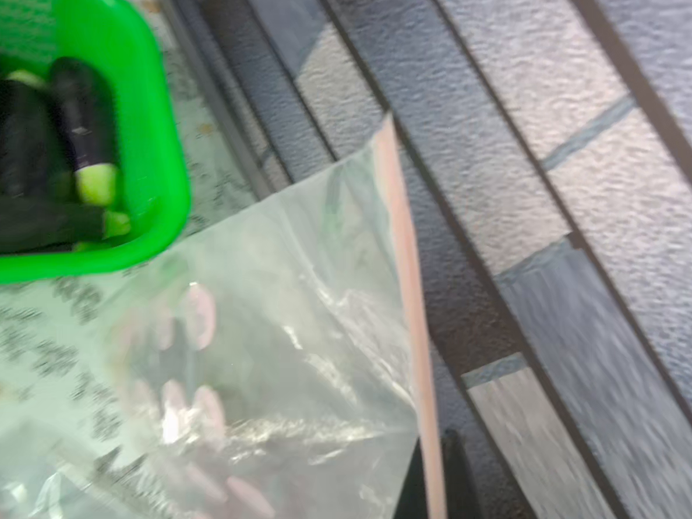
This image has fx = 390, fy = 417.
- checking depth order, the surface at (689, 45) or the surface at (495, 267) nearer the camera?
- The surface at (689, 45).
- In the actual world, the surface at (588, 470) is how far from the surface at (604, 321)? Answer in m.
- 0.139 m.
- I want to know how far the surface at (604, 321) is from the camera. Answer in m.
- 0.271 m.
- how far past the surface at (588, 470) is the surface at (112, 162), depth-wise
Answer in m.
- 0.074 m.
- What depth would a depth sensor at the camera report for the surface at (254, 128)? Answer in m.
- 0.525 m.
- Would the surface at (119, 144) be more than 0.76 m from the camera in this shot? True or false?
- False.
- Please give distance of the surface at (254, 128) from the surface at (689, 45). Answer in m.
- 0.463 m.
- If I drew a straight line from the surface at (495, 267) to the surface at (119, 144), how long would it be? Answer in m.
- 0.357 m.
